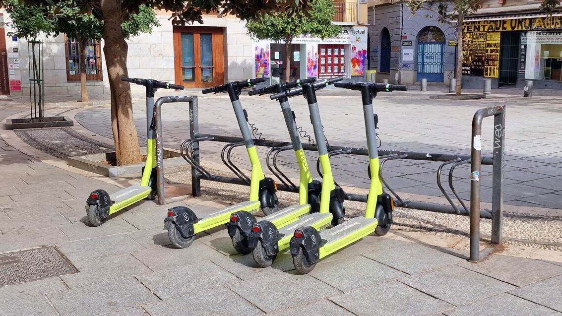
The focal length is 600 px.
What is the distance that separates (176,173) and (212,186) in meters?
0.96

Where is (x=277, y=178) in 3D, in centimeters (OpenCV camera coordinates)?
(-5, 24, 698)

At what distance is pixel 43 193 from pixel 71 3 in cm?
300

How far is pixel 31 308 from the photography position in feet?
11.4

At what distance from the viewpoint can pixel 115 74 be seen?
7338 mm

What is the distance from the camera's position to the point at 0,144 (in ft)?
34.3

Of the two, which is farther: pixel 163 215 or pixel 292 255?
pixel 163 215

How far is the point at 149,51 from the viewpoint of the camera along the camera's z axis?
2432 centimetres

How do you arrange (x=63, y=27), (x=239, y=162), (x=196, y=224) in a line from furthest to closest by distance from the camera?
1. (x=63, y=27)
2. (x=239, y=162)
3. (x=196, y=224)

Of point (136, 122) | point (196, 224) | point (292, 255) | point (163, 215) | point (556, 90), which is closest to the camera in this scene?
point (292, 255)

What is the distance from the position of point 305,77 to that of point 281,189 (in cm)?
2274

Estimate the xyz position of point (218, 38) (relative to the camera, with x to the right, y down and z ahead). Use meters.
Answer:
(-2.76, -5.22, 26.47)

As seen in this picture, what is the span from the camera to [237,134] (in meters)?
11.6

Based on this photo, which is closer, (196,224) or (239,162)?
(196,224)

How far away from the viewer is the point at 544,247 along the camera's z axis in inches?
175

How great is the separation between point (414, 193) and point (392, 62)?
92.7 feet

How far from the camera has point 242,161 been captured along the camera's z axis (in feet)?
27.7

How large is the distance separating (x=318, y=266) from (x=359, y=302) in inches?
25.4

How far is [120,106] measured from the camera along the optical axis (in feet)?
24.4

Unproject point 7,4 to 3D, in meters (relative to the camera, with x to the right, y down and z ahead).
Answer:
(-5.33, -2.99, 11.77)

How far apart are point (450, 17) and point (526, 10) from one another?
6.09 m

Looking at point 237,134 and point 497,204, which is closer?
point 497,204

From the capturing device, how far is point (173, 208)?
180 inches
